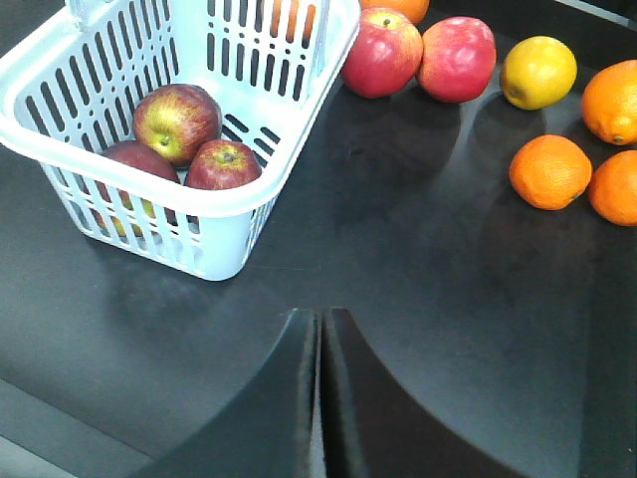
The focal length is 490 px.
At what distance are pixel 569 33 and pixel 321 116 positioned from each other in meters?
0.398

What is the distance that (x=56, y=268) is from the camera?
1.373 ft

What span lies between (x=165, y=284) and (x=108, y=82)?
173 mm

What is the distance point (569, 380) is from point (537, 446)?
0.071 metres

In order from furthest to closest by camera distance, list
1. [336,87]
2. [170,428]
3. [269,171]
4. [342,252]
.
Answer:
[336,87], [342,252], [170,428], [269,171]

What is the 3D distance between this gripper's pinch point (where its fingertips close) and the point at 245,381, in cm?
29.1

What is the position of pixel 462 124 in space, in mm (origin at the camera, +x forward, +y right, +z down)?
(604, 171, -124)

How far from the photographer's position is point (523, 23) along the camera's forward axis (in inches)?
28.18

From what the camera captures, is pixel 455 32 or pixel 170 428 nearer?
pixel 170 428

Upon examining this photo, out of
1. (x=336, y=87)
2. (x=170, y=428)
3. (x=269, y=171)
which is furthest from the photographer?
(x=336, y=87)

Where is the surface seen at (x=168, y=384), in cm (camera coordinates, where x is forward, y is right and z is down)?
(38.1, -11.7, 12.2)

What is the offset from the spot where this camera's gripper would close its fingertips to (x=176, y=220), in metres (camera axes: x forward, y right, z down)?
(0.242, -0.106, -0.034)

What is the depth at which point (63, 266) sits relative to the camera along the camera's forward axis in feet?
1.380

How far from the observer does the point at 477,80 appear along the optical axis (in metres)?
0.543

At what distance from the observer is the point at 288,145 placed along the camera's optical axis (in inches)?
12.19

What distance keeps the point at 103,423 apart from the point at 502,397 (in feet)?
1.035

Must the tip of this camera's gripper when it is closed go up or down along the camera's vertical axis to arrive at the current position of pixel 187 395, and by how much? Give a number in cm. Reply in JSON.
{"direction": "down", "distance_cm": 9.9}

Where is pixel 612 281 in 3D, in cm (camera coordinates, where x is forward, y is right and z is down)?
(50.5, 29.4, 5.6)

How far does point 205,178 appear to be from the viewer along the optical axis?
389 millimetres

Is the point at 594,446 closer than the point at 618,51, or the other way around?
the point at 594,446

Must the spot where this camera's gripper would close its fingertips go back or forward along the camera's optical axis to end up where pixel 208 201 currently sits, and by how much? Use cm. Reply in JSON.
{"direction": "forward", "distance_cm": 16.7}

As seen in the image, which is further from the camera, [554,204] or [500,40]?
[500,40]

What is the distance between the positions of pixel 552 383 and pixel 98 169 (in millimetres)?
400

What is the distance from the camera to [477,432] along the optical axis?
40.0 cm

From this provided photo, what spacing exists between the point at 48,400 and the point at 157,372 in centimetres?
7.7

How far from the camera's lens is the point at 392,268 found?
1.549ft

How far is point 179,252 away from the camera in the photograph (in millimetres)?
396
